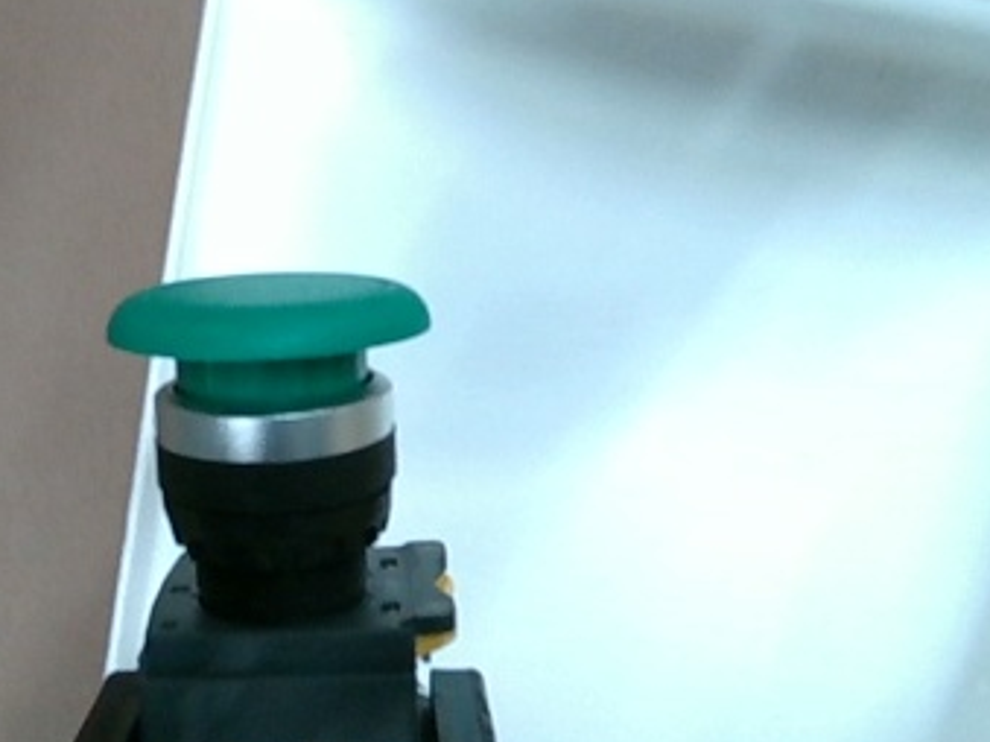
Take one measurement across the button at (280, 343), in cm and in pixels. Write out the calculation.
Actual size ≈ 3.3 cm
Opposite edges: (112, 343), (392, 343)
Size in pixels = 392 - 112 = 280 px
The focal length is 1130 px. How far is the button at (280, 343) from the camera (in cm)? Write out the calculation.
Depth = focal length × actual size / size in pixels = 1130 × 3.3 / 280 = 13.3 cm
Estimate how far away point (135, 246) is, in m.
0.293
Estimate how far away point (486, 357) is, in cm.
27.6
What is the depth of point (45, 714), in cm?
31.6
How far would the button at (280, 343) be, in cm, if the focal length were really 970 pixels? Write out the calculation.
Depth = focal length × actual size / size in pixels = 970 × 3.3 / 280 = 11.4 cm
